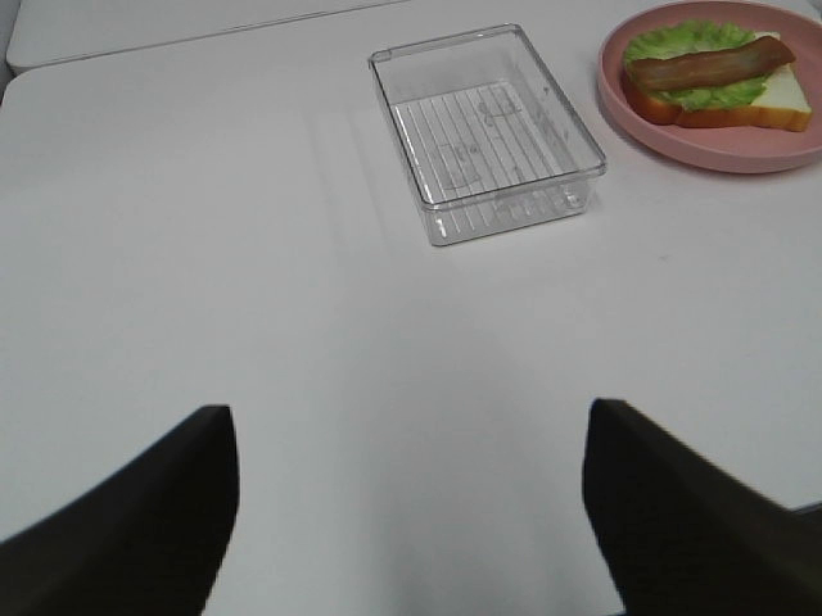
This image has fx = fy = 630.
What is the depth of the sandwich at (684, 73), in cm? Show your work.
Physical size ~ 13.6 cm
Endpoints: (623, 71), (795, 77)
Size in the image = sqrt((795 - 623)**2 + (77 - 71)**2) = 172 px
Depth = focal length * physical size / size in the image = 630 * 13.6 / 172 = 49.8 cm
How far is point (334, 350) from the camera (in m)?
0.415
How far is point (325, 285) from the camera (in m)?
0.449
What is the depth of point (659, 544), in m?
0.091
